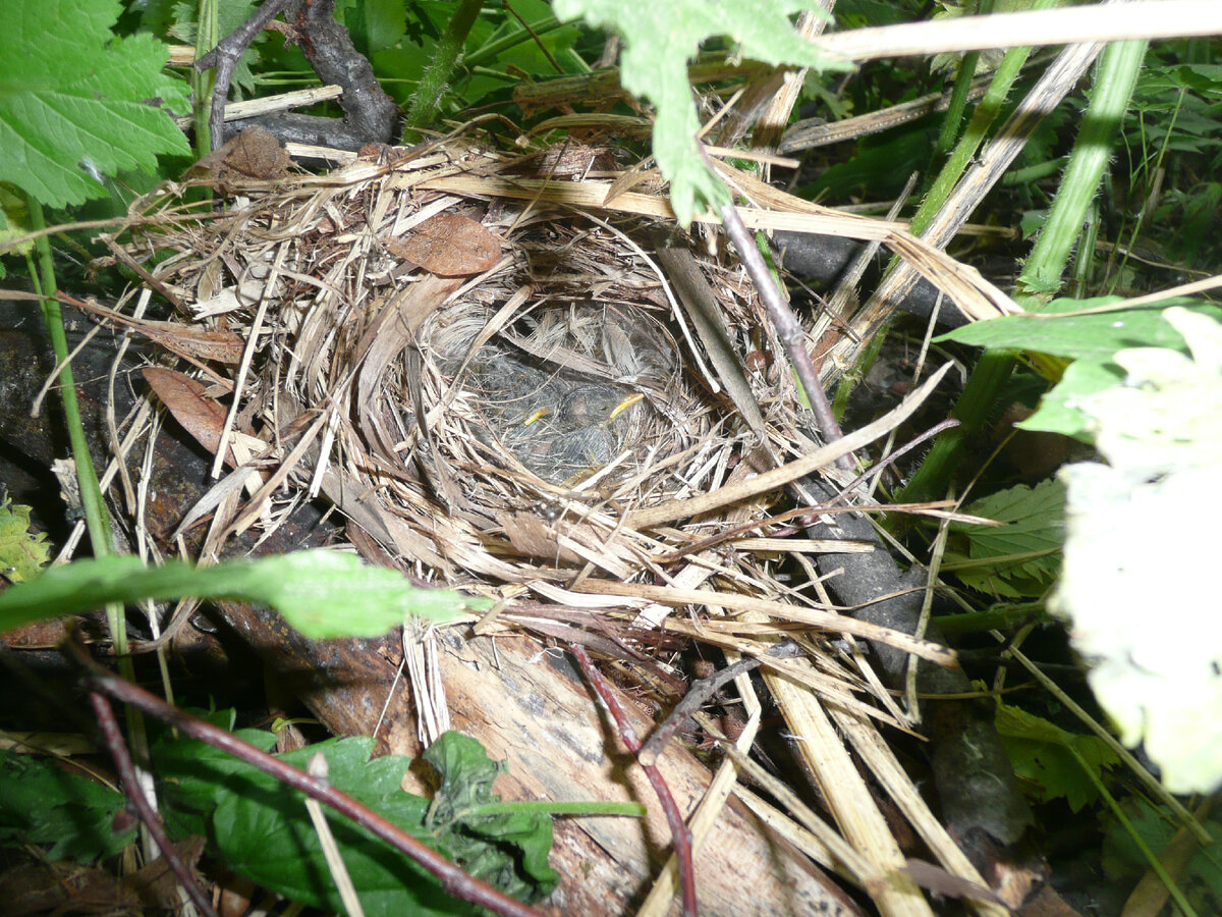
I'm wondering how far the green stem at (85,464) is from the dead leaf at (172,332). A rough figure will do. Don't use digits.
Four centimetres
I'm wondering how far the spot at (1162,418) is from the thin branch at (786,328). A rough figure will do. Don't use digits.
Six centimetres
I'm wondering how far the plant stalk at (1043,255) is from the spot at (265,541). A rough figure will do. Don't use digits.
Eighteen centimetres
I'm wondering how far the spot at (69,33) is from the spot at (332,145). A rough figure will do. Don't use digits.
Six centimetres
